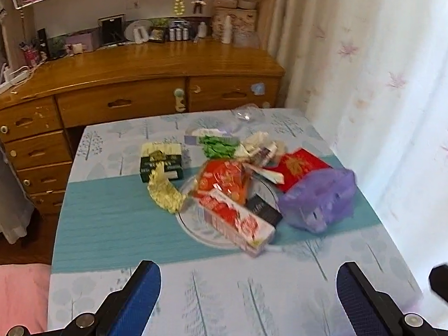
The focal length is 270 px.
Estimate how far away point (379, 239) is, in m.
0.515
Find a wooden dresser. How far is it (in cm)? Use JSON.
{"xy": [41, 117], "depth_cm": 76.3}
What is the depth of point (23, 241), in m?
1.037
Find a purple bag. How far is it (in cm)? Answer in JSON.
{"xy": [320, 199], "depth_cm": 44.1}
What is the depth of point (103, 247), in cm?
43.4
